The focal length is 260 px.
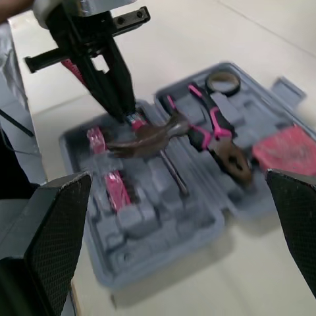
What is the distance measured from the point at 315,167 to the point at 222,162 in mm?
82

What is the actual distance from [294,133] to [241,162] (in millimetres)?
63

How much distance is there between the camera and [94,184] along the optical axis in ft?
0.902

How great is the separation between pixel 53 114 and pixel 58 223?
33.4cm

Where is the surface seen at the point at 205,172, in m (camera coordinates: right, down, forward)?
(0.046, 0.014, 0.254)

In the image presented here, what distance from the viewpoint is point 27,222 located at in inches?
2.45

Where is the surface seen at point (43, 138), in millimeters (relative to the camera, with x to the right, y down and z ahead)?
(-154, -27, 345)

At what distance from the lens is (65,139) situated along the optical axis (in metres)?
0.317

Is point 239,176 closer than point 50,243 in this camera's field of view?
No

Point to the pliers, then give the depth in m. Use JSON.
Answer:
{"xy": [215, 131], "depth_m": 0.280}

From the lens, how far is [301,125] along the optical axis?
0.878 feet

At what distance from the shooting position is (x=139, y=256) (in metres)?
0.220

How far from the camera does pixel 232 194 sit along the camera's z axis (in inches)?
9.48

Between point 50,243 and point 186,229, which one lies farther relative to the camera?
point 186,229

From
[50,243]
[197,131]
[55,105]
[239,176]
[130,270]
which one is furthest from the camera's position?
[55,105]

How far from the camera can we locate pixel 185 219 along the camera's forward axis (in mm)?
233

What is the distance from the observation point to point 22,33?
21.92 inches

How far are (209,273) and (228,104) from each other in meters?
0.192
